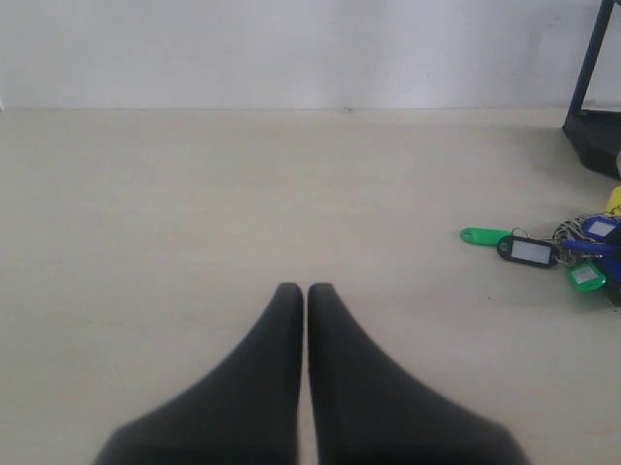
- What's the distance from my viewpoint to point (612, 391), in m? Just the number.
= 0.301
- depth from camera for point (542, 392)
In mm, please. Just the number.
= 303
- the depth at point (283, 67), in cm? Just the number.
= 65.5
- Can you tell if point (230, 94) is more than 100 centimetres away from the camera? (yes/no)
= no
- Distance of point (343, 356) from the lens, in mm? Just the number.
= 78
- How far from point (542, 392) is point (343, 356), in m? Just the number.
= 0.280
